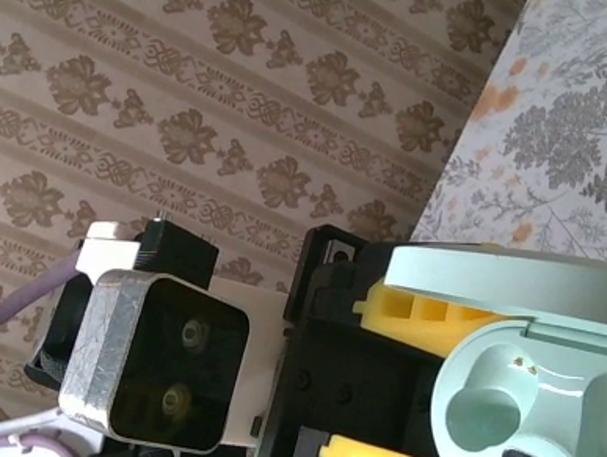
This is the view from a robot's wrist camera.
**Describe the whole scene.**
The view is tilted, with a pale green open case at the lower right, next to black and yellow parts that look like a gripper. At the lower left is a scuffed silver device with a dark glossy front and two round lenses. Behind them are a beige and brown floral surface with stripes and a white surface printed with grey and orange plants.

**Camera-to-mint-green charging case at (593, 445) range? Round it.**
Around 5 inches.

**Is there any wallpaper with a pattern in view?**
Yes, there is.

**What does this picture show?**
A tilted close-up shows a mint-green case with its lid open beside black and yellow gripper parts and a metal-framed camera-like device, with patterned surfaces behind.

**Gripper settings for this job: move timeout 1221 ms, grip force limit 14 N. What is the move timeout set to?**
1221 ms

